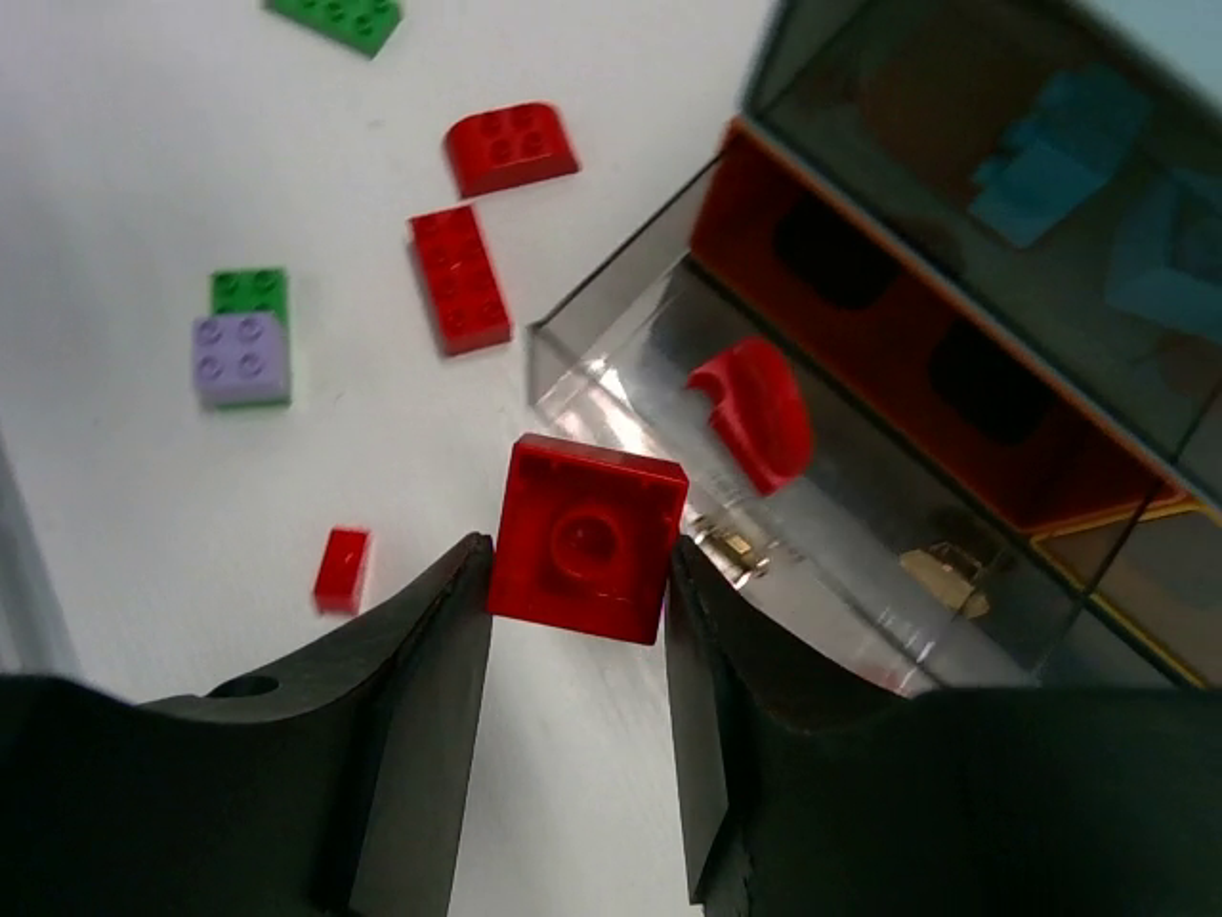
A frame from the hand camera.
<question>What would you say the width of the small red lego at (468, 306) is?</question>
<answer>1.1 in.</answer>
<question>The length of the small red lego at (468, 306) is what?</question>
<answer>2.6 in.</answer>
<question>Depth to the small red lego at (468, 306), please.</question>
<answer>13.1 in.</answer>
